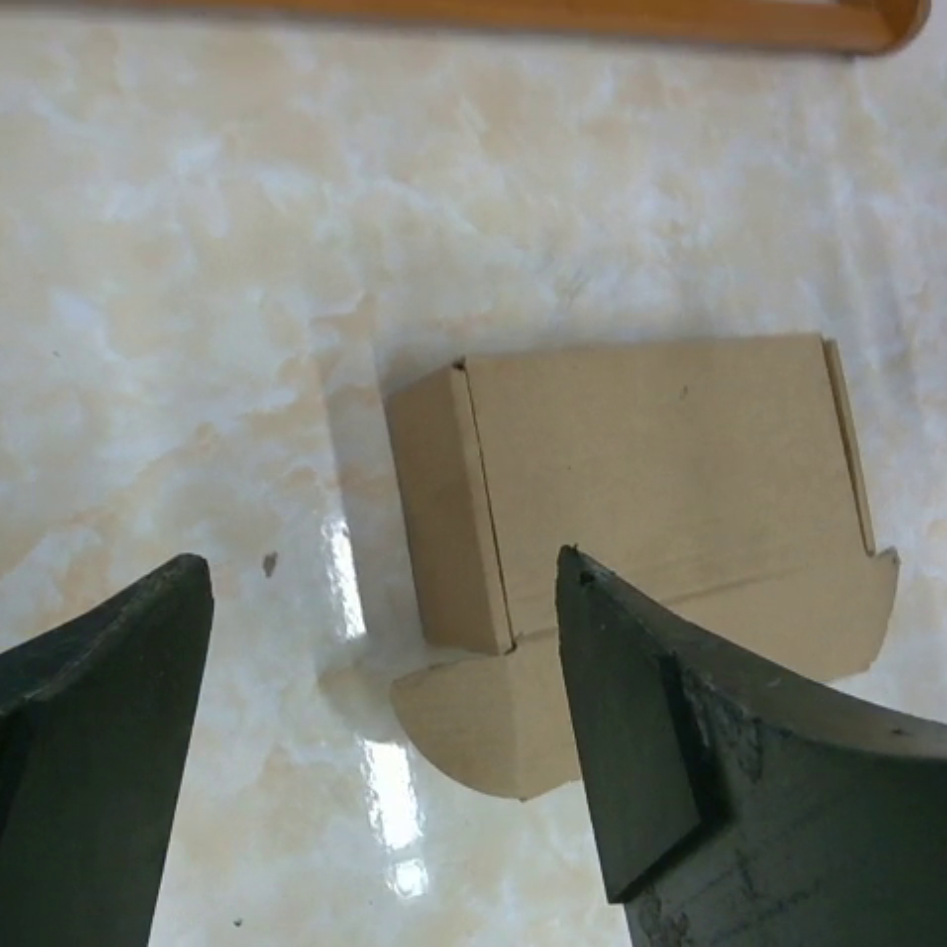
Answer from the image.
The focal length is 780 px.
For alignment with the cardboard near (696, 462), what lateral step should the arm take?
Roughly 11.3cm to the right for the cardboard near (696, 462).
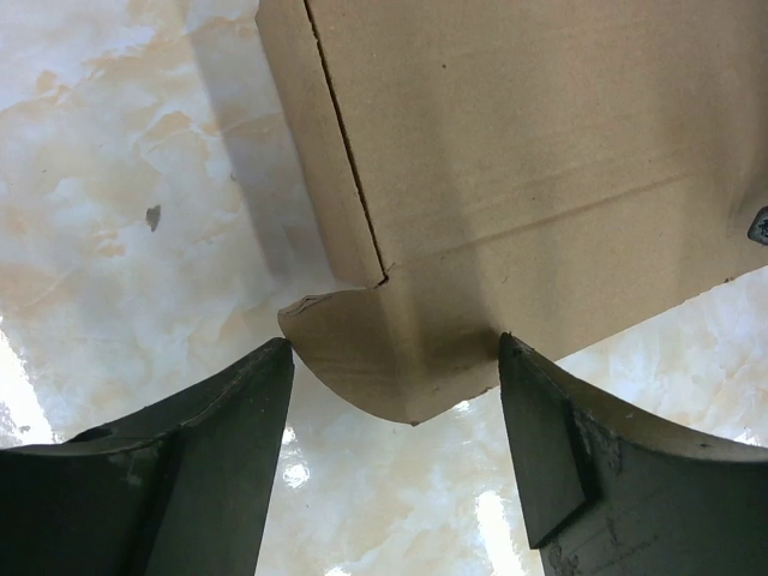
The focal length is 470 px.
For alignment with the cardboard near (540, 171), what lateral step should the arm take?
Roughly 4.4cm to the right for the cardboard near (540, 171).
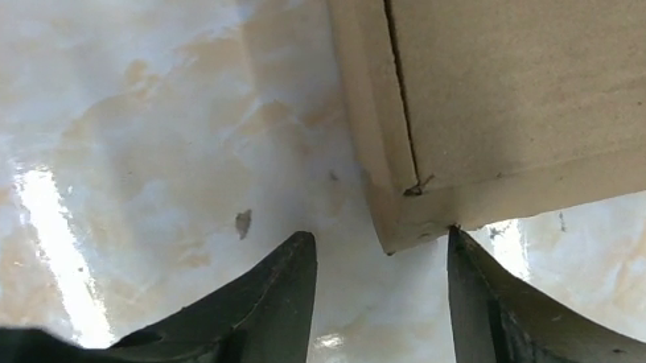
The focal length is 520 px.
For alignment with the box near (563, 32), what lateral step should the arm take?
Roughly 3.7cm to the right for the box near (563, 32).
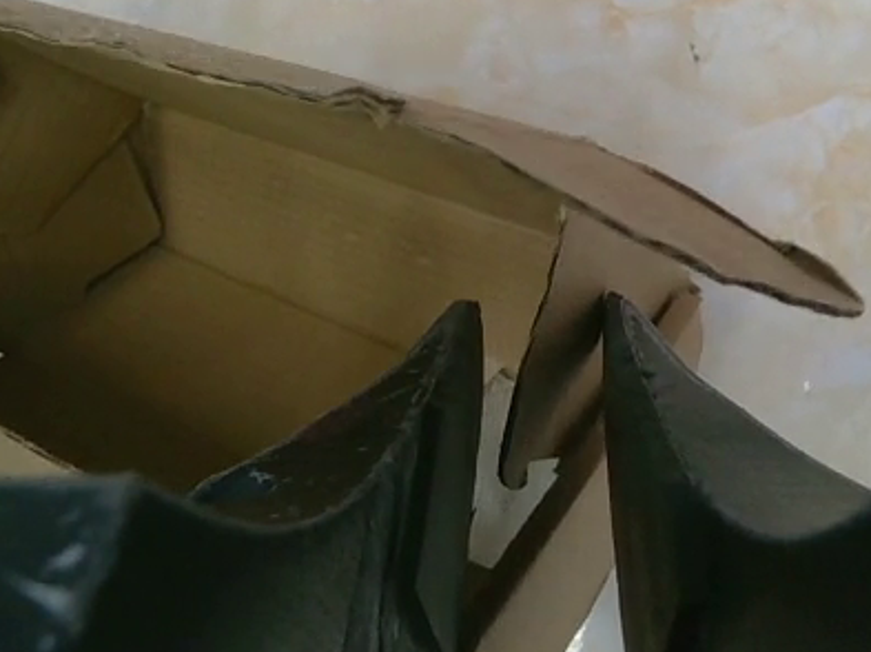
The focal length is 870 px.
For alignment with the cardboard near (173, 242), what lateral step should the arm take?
Roughly 11.7cm to the left for the cardboard near (173, 242).
